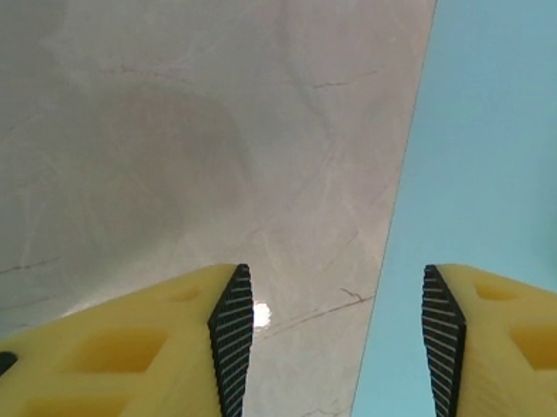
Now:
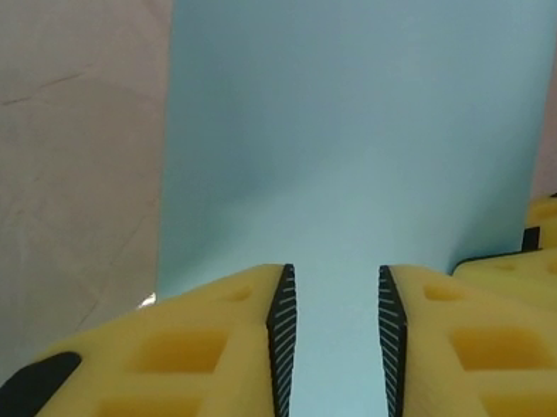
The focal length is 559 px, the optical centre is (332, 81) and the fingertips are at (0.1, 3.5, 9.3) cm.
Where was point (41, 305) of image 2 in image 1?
[330, 226]
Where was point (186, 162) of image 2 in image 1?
[420, 145]
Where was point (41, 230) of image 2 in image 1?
[339, 173]
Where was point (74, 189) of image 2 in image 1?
[360, 149]
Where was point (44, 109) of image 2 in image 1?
[355, 92]
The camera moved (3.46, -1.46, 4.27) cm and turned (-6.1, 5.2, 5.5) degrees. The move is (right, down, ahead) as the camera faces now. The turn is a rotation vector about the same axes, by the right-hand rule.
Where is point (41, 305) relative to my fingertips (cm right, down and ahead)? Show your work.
In image 1: (330, 226)
Lens distortion: small
Without the rotation = (330, 226) rotated by (6.1, -5.2, -5.5) degrees = (291, 166)
Shift in x = 291 - 41 = 250 px
Pixels from centre = 291 - 332 = -41 px
Depth = (focal length * move right - pixels from centre * move ahead) / shift = (559 * 3.46 - (-41) * 4.27) / 250 = (1934.14 - (-175.07)) / 250 = 2109.21 / 250 = 8.4 cm
Right of the camera = (x - centre x) * depth / focal length = (41 - 332) * 8.4 / 559 = -4.4 cm
Down from the camera = (y - centre y) * depth / focal length = (305 - 81) * 8.4 / 559 = 3.4 cm
Offset = (right, down, depth) - fingertips = (-4.4, 3.4, 8.4) - (0.1, 3.5, 9.3) = (-4.5, -0.1, -0.9) cm
Between the fingers? maybe
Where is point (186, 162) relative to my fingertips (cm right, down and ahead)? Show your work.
In image 1: (420, 145)
Lens distortion: small
Without the rotation = (420, 145) rotated by (6.1, -5.2, -5.5) degrees = (371, 79)
Shift in x = 371 - 186 = 185 px
Pixels from centre = 371 - 332 = 39 px
Depth = (focal length * move right - pixels from centre * move ahead) / shift = (559 * 3.46 - 39 * 4.27) / 185 = (1934.14 - 166.53) / 185 = 1767.61 / 185 = 9.6 cm
Right of the camera = (x - centre x) * depth / focal length = (186 - 332) * 9.6 / 559 = -2.5 cm
Down from the camera = (y - centre y) * depth / focal length = (162 - 81) * 9.6 / 559 = 1.4 cm
Offset = (right, down, depth) - fingertips = (-2.5, 1.4, 9.6) - (0.1, 3.5, 9.3) = (-2.6, -2.1, 0.3) cm
Between the fingers? no
